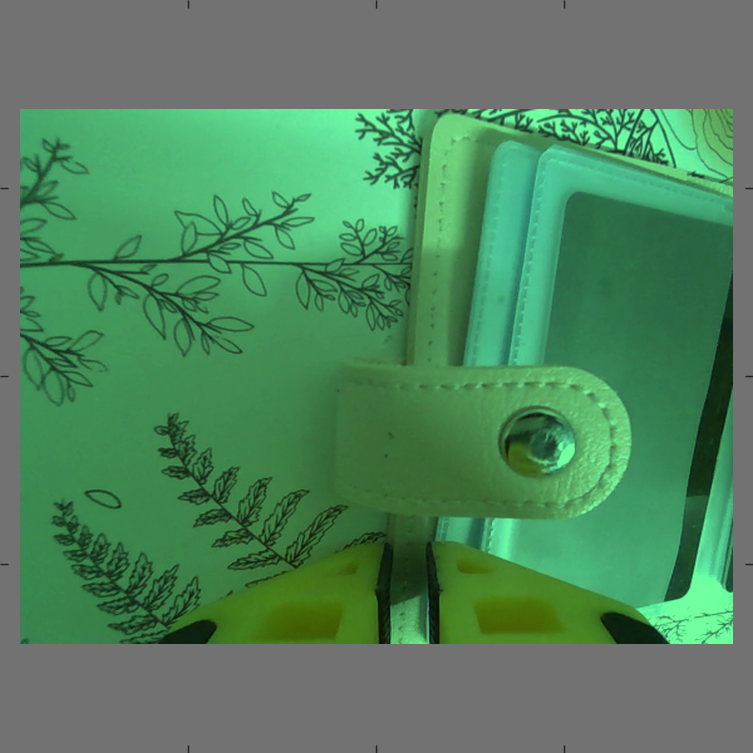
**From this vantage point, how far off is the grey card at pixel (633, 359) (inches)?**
~3.7 inches.

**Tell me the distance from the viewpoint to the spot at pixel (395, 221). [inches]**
~3.3 inches.

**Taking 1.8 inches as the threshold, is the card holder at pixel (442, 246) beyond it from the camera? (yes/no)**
Yes.

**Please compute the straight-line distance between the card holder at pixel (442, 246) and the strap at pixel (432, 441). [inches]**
~1.3 inches.

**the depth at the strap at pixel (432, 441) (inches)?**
~2.8 inches.

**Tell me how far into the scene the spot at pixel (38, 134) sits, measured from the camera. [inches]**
~2.6 inches.

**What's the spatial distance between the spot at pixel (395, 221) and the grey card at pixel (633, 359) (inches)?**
~2.1 inches.

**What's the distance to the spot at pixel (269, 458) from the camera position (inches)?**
~3.3 inches.

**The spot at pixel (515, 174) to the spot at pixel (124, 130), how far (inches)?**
~2.3 inches.

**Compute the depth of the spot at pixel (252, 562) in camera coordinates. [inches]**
~3.4 inches.

